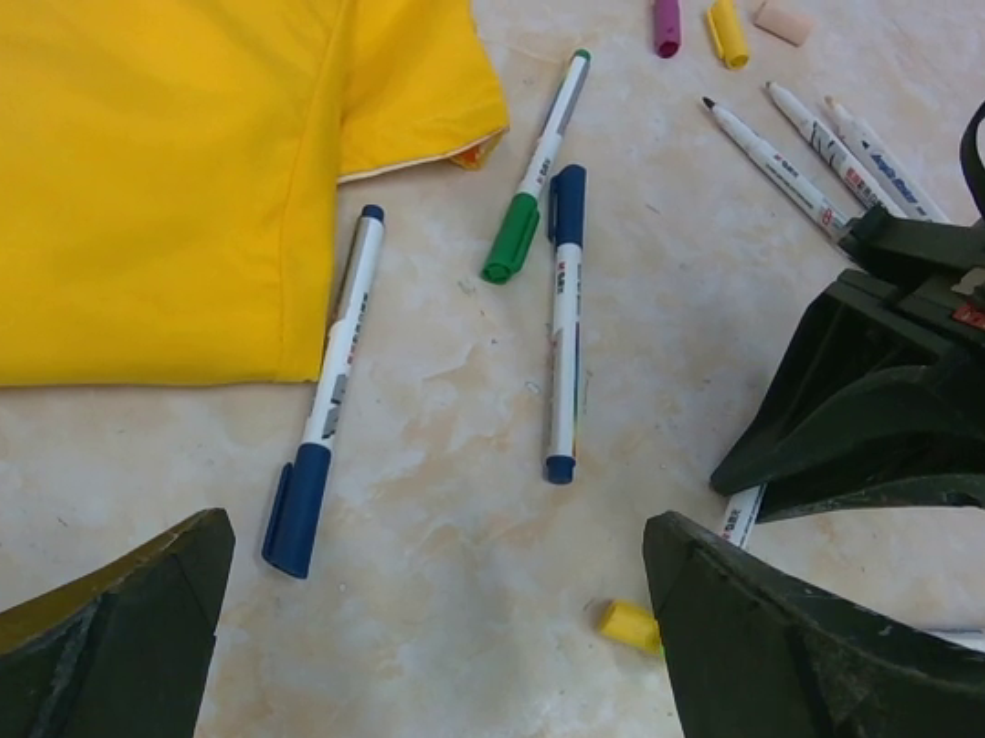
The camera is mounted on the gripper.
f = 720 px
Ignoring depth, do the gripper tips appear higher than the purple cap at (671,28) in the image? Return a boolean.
False.

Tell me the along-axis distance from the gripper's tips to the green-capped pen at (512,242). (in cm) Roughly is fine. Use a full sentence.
The remaining forward travel before the fingers are even with the green-capped pen at (512,242) is 16 cm.

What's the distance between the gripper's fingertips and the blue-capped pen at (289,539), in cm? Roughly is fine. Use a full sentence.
The gap from the gripper tips to the blue-capped pen at (289,539) is around 8 cm.

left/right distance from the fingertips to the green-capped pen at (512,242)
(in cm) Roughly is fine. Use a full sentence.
Taken left-right from the claw, the green-capped pen at (512,242) is located 3 cm right.

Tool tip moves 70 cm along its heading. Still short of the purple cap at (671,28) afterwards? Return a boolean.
False

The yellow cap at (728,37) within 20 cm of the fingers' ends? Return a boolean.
False

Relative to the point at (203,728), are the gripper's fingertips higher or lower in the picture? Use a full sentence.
The gripper's fingertips are higher in the picture.

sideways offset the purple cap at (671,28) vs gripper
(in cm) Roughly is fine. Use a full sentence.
For the fingers to line up with the purple cap at (671,28), the hand should shift 12 cm right.

